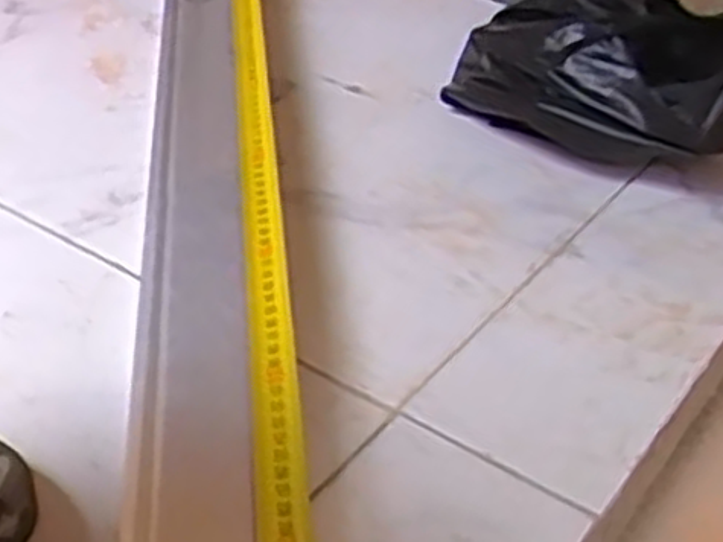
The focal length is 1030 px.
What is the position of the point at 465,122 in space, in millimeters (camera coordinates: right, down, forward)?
(74, -106, 748)

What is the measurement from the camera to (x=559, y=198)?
2.244ft

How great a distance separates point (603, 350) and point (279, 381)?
0.625ft

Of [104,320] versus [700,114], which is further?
[700,114]

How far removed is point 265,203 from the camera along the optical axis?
589 millimetres

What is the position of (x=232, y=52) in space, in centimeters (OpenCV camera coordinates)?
(-9.1, -15.3, 73.0)

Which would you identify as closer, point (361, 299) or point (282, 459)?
point (282, 459)

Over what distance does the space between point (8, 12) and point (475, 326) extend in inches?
20.66

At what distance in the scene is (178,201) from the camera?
0.60 metres

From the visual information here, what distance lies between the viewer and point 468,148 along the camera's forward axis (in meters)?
0.73

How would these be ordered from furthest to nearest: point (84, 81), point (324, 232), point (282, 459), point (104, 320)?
point (84, 81) → point (324, 232) → point (104, 320) → point (282, 459)

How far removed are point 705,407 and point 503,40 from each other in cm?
30.1

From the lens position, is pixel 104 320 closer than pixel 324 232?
Yes

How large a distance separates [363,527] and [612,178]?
0.33m

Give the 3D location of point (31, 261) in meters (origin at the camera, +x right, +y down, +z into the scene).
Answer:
(-0.195, -0.006, 0.607)

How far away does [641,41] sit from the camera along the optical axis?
2.231 ft

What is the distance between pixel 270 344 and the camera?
497mm

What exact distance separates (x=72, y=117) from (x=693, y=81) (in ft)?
1.42

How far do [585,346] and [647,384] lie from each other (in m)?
0.04

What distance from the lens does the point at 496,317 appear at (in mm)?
583

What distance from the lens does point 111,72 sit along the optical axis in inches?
31.59

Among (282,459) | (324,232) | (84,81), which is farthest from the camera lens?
(84,81)

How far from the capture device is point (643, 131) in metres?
0.65
